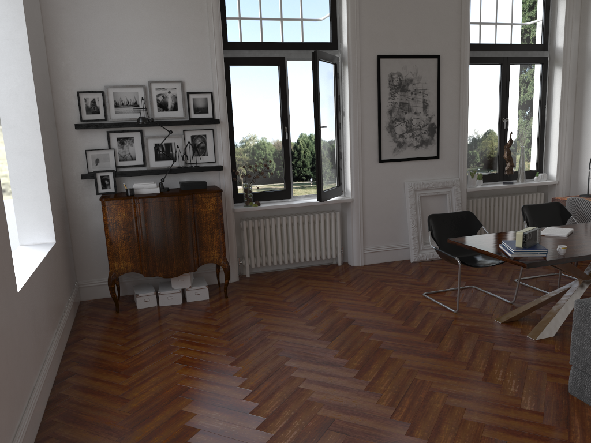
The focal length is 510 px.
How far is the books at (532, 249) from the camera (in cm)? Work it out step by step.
Opposite edges: (501, 246), (545, 247)
Actual span ~ 34.8 cm
Span in pixels = sqrt((545 - 501)**2 + (247 - 246)**2) = 44 px
Distance from the camera = focal length * actual span / span in pixels = 510 * 34.8 / 44 = 403.4 cm
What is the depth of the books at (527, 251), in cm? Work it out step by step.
Opposite edges: (499, 246), (547, 252)
Actual span ~ 38.7 cm
Span in pixels = sqrt((547 - 499)**2 + (252 - 246)**2) = 48 px
Distance from the camera = focal length * actual span / span in pixels = 510 * 38.7 / 48 = 411.2 cm
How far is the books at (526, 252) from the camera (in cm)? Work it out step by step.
Opposite edges: (500, 248), (547, 248)
Actual span ~ 37.1 cm
Span in pixels = 547 - 500 = 47 px
Distance from the camera = focal length * actual span / span in pixels = 510 * 37.1 / 47 = 402.6 cm
